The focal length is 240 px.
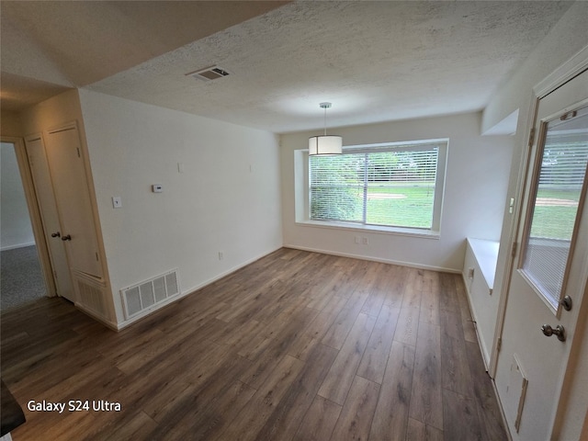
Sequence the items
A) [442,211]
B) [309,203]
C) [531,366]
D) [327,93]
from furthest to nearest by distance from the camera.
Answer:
[309,203] > [442,211] > [327,93] > [531,366]

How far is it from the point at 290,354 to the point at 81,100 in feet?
9.82

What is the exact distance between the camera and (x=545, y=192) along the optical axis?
1.33 m

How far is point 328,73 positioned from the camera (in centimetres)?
195

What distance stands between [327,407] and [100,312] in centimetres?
264

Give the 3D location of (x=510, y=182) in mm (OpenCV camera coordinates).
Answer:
(1667, -294, 1847)

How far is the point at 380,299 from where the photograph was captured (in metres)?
3.12

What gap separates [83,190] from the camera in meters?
2.43

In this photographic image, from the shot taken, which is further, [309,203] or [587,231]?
[309,203]

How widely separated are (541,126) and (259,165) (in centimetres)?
370

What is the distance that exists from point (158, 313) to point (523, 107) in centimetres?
397

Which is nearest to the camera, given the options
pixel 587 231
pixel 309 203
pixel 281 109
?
pixel 587 231

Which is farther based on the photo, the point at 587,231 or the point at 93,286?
the point at 93,286

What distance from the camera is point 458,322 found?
2.60 m

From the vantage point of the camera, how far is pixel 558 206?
1.18 metres

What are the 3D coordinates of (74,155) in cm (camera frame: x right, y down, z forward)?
(-219, -65, 239)

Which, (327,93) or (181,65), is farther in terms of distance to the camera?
(327,93)

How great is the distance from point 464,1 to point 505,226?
155cm

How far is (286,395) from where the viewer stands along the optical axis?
1.78 metres

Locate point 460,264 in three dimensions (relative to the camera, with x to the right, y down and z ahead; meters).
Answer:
(2.61, 0.68, 3.76)

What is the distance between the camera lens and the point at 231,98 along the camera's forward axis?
254 cm

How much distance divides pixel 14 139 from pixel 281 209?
155 inches

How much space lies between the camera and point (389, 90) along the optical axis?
238 centimetres
